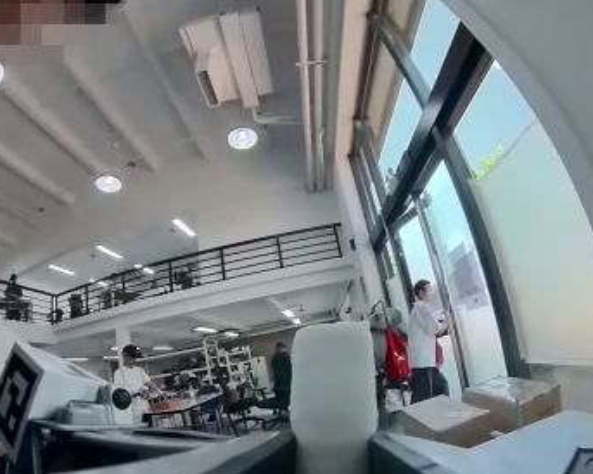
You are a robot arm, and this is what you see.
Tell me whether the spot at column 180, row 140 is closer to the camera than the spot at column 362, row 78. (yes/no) No
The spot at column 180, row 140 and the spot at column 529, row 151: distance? 19.2 feet
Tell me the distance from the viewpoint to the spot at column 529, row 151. 3.6 feet
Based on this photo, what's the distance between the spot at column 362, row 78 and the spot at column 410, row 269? 9.2 feet
